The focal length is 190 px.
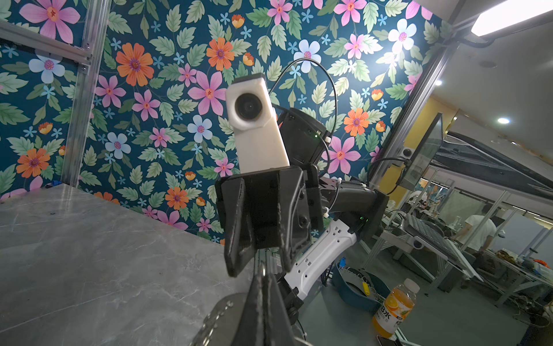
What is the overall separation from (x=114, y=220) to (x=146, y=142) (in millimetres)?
262

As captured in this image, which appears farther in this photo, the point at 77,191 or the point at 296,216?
the point at 77,191

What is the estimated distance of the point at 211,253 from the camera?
667mm

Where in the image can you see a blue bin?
(356, 287)

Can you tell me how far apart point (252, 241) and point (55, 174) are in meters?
0.852

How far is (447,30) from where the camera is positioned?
0.610 meters

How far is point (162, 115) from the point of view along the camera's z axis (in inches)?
26.34

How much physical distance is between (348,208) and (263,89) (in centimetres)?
29.6

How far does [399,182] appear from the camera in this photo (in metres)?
0.549

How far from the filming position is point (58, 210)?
0.555m

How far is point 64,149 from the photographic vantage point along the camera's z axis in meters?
0.651

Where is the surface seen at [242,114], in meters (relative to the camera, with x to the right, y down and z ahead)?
(-0.019, -0.046, 0.155)

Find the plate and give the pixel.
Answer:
[221,311]

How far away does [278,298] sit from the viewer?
76mm

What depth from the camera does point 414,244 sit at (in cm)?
69.7

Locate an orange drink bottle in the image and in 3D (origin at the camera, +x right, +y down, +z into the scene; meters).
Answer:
[395, 306], at (0.427, 0.401, 0.630)

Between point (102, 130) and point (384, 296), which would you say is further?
point (384, 296)

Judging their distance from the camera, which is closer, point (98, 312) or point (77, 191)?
point (98, 312)

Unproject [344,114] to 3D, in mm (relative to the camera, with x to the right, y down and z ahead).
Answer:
(276, -200, 674)

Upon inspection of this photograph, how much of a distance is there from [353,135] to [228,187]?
643mm
